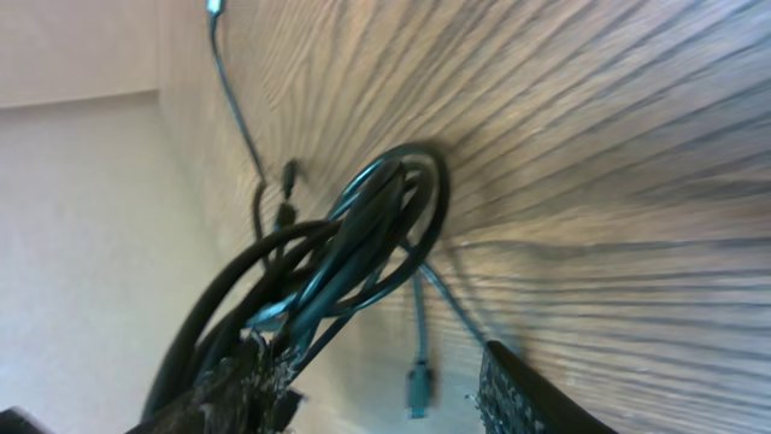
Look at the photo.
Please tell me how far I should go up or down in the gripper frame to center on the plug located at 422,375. 0.112m down.
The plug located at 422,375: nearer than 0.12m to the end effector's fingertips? No.
